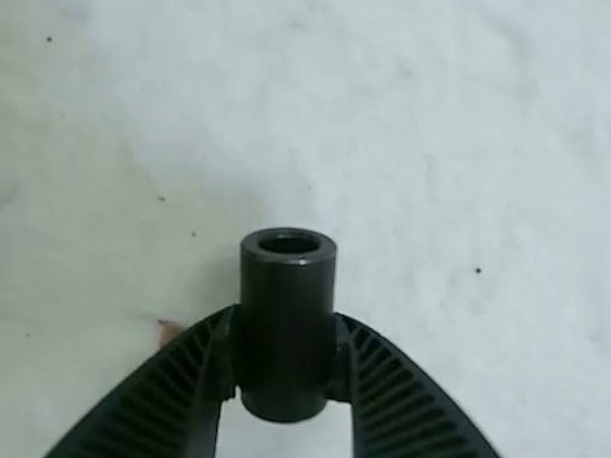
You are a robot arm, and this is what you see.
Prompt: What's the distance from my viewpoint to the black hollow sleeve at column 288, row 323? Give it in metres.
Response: Around 0.110 metres.

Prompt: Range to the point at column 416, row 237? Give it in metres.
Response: Around 0.134 metres.

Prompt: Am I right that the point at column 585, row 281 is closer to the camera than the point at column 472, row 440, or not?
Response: No.

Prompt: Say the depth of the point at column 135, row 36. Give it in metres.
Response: Around 0.124 metres.

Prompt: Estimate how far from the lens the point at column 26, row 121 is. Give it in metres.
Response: Around 0.127 metres.

